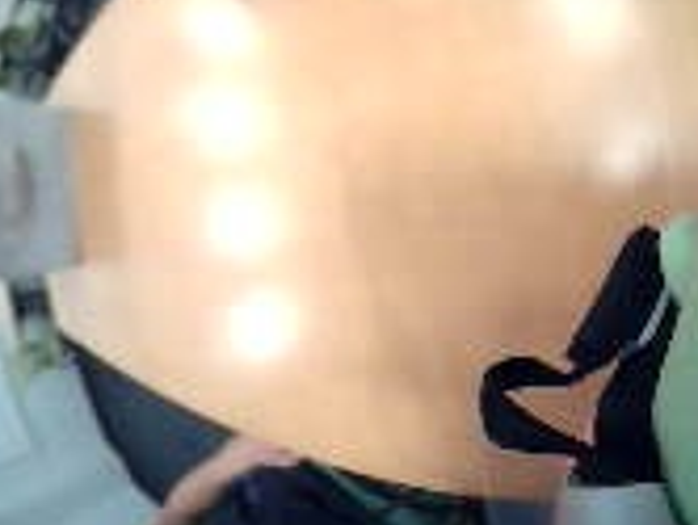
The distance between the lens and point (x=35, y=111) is 25.3 cm.
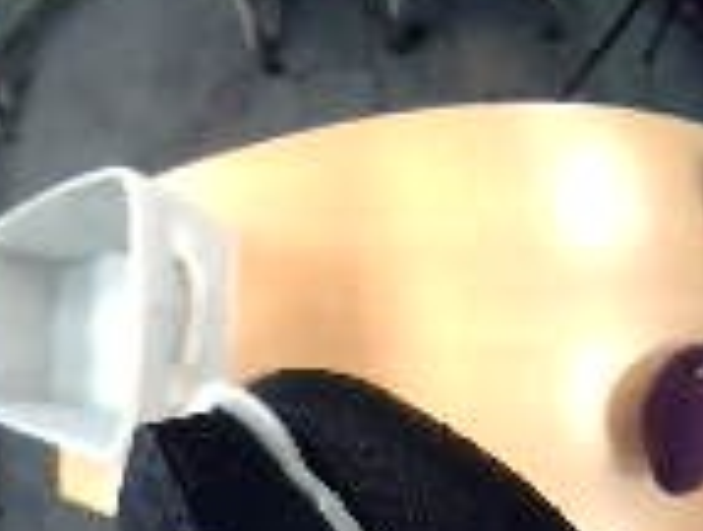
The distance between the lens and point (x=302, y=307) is 38.0 cm.
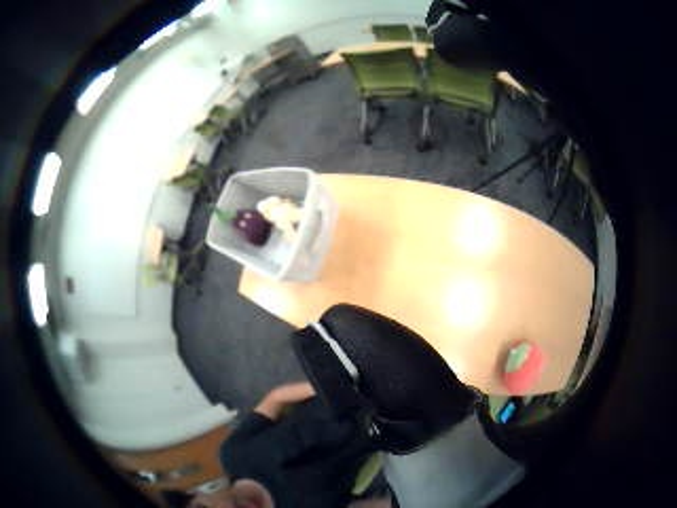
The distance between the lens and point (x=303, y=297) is 45.7 cm.
